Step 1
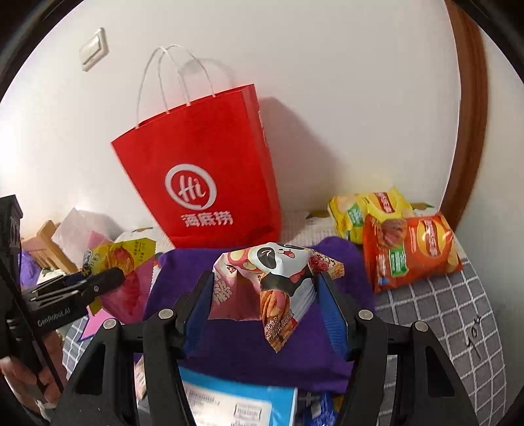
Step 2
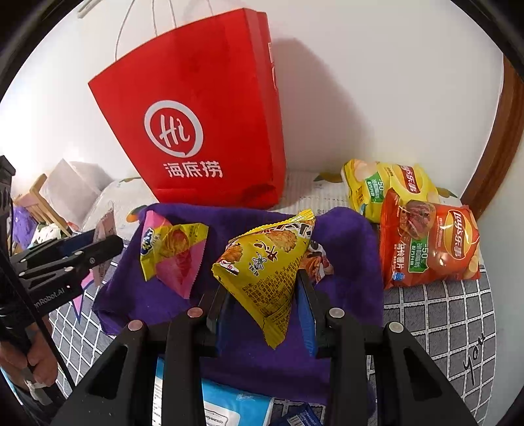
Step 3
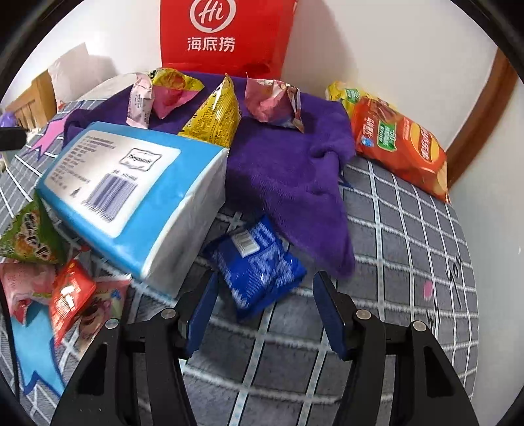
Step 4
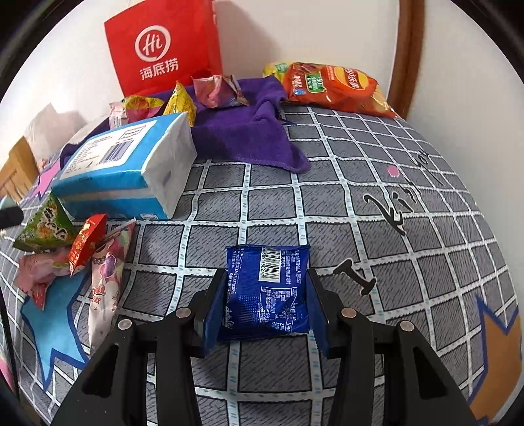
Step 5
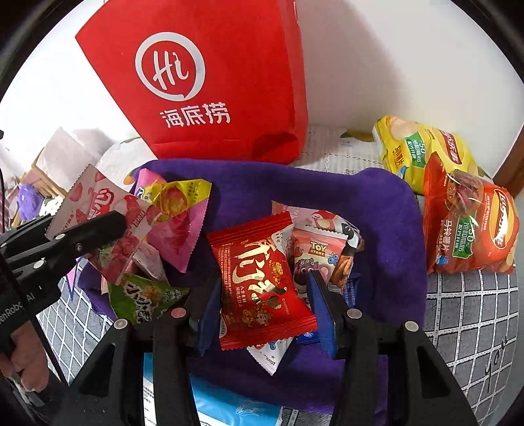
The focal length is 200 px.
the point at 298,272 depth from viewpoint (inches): 4.9
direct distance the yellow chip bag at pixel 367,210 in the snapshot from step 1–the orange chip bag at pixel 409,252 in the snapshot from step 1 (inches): 4.3
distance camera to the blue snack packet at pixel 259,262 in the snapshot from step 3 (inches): 4.8
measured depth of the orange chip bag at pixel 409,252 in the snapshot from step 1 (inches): 9.5
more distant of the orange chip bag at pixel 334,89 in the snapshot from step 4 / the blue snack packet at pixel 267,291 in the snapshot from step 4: orange chip bag
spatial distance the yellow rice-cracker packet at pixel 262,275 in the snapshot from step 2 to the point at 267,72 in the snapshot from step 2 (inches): 8.0
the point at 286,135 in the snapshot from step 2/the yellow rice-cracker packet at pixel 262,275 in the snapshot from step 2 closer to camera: yellow rice-cracker packet at pixel 262,275 in the snapshot from step 2
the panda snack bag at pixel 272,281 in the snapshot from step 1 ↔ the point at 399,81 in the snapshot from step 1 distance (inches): 16.1
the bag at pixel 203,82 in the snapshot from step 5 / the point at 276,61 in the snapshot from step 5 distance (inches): 2.7
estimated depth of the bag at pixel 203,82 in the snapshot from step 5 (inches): 5.8
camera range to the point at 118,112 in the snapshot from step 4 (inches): 8.5
